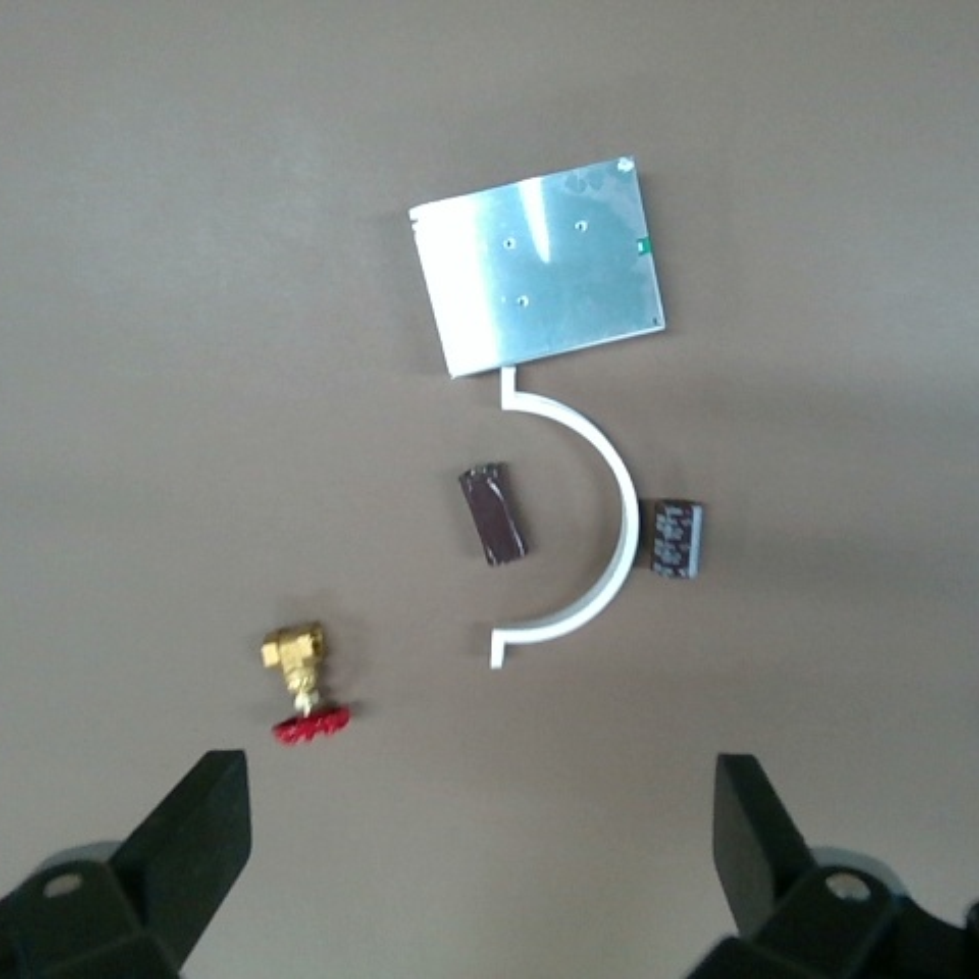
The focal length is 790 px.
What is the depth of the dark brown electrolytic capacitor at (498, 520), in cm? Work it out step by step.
True size ≈ 6.3 cm
Endpoints: (480, 466), (511, 559)
Size in the image = √((511 − 480)² + (559 − 466)²) = 98 px
Depth = focal length × true size / size in the image = 790 × 6.3 / 98 = 50.8 cm
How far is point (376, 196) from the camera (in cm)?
48.0
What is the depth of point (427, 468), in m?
0.520
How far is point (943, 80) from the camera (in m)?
0.467
